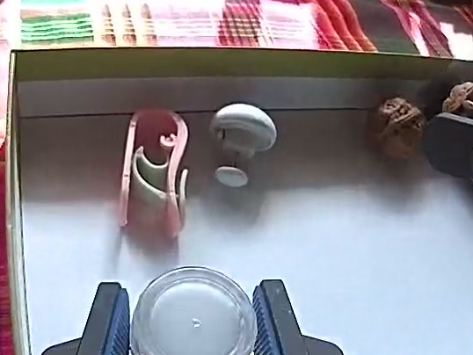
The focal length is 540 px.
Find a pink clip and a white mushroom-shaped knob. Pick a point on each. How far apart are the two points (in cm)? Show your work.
Pink clip: at (156, 135), depth: about 19.9 cm
White mushroom-shaped knob: at (243, 127), depth: about 20.3 cm
Difference across the image: about 3.3 cm
Depth difference = 20.3 - 19.9 = 0.4 cm
Distance = sqrt(difference across the image^2 + depth difference^2) = sqrt(3.3^2 + 0.4^2) = 3.3 cm
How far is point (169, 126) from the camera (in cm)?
20.1
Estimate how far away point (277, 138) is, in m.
0.231
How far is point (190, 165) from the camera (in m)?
0.212
